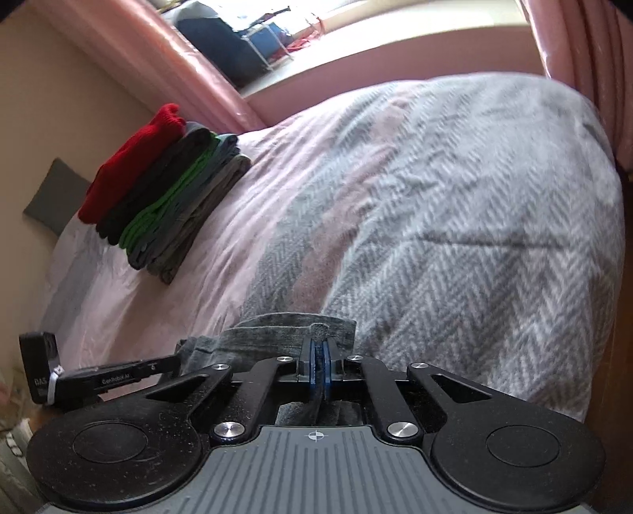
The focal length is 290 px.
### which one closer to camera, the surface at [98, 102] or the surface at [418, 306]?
The surface at [418, 306]

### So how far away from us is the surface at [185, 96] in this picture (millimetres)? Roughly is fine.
1228 mm

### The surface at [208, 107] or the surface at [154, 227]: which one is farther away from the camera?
The surface at [208, 107]

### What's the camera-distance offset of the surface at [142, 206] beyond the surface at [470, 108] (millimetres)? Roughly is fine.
233 mm

